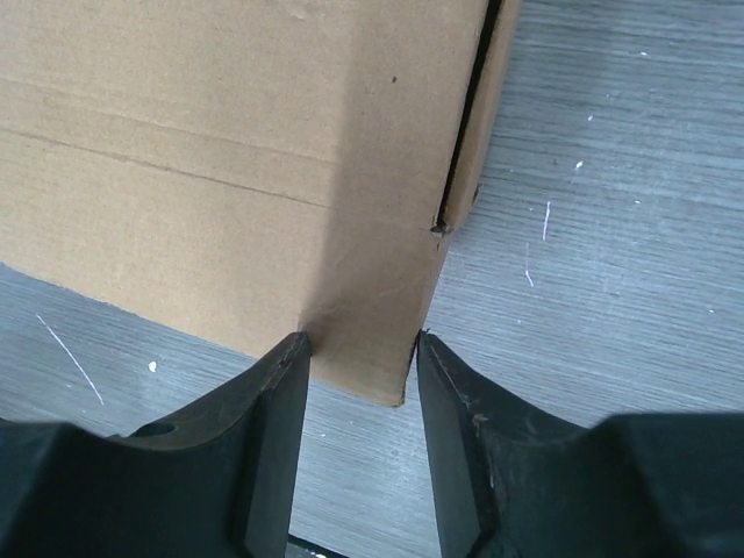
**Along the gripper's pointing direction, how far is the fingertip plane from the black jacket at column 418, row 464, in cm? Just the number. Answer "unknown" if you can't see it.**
unknown

